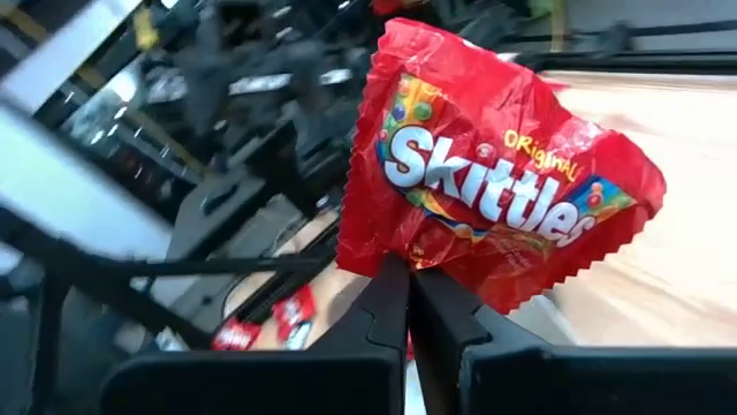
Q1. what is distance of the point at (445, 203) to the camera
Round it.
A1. Its depth is about 0.09 m.

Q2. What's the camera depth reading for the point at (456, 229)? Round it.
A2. Roughly 0.09 m.

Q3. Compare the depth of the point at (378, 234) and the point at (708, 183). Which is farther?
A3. The point at (708, 183).

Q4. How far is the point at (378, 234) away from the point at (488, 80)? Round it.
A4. About 0.05 m apart.

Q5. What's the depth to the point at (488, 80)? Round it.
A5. Estimated at 0.09 m.

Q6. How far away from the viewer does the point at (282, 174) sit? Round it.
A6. That's 1.00 m.

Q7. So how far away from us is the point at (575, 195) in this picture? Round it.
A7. The depth is 0.09 m.

